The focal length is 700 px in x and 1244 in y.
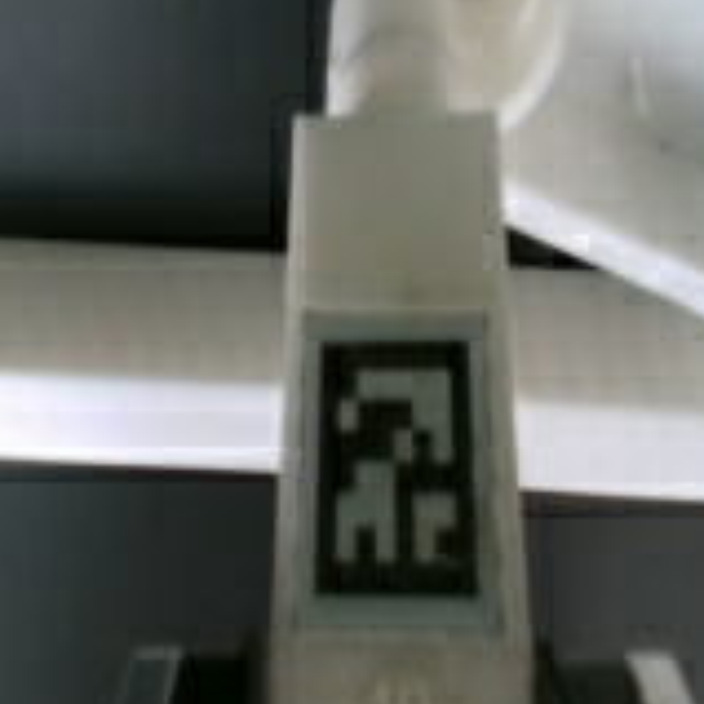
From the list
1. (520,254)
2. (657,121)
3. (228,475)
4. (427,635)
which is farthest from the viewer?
(228,475)

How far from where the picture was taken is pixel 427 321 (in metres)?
0.080

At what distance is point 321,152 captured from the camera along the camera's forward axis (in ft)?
0.282

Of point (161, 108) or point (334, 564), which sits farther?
point (161, 108)

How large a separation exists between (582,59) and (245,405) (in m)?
0.097

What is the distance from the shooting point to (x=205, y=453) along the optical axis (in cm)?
18.9

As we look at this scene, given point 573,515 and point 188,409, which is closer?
point 188,409

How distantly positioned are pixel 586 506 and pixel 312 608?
0.196 m

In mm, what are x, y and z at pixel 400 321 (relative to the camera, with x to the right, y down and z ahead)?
(6, -2, 80)

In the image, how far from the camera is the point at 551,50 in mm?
142

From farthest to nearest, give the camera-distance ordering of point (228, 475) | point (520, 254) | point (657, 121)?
point (228, 475)
point (520, 254)
point (657, 121)

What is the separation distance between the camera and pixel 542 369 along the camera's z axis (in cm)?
18.5

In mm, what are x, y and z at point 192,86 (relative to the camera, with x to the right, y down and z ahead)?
(-41, -39, 180)

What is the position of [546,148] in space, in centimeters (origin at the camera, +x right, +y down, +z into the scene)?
(4.6, -2.7, 16.6)

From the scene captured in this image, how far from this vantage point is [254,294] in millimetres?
194

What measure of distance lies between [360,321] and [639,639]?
24.1cm

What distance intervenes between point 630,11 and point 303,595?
0.129 m

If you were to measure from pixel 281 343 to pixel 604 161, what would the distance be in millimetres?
87

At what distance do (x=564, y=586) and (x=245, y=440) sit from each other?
0.141 metres

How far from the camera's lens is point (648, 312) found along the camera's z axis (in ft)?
0.626

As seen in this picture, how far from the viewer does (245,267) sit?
0.198 m

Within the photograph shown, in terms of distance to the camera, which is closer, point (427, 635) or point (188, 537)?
point (427, 635)

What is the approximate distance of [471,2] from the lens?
0.160 metres
